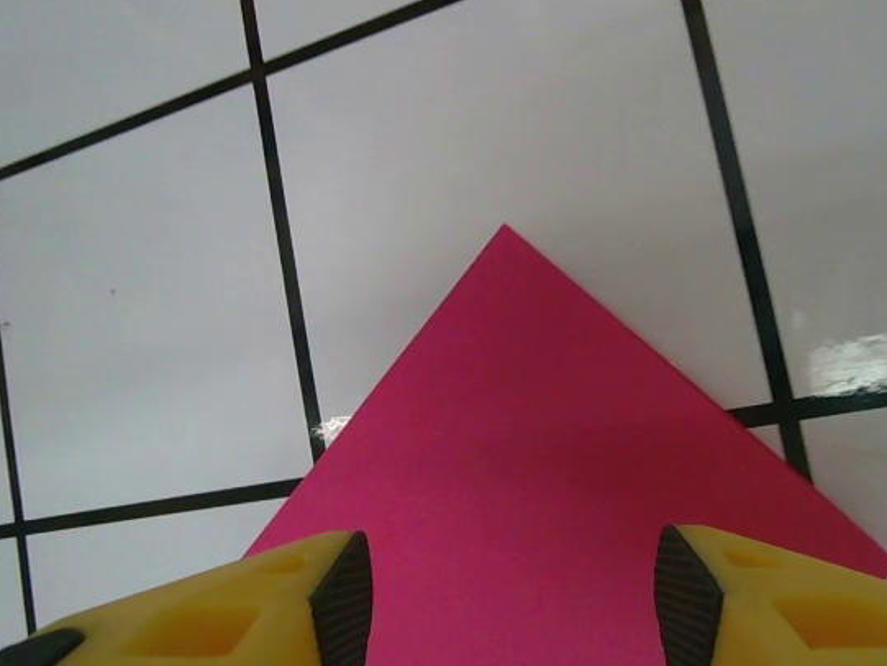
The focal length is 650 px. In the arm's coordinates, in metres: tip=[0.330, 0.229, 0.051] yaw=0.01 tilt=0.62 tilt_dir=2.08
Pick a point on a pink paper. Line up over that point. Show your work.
Pink paper: at (533, 465)
Spot straight below the gripper: (576, 507)
Offset right in the picture ≈ -0.009 m
Offset up in the picture ≈ 0.009 m
Picture right, in the arm's axes = (cos(yaw), sin(yaw)) = (cos(0.01), sin(0.01)) = (1.000, 0.010)
Picture up, in the arm's axes = (-sin(yaw), cos(yaw)) = (-0.010, 1.000)
Move = offset right · picture right + offset up · picture up = -0.009 · (1.000, 0.010) + 0.009 · (-0.010, 1.000) = (-0.009, 0.009) m
New position = tip + move = (0.330, 0.229) + (-0.009, 0.009) = (0.321, 0.238) m
Distance to move = √((-0.009)² + 0.009²) = 0.013 m
Lined up to begin with (within 0.02 m)? 0.013 < 0.02, so yes
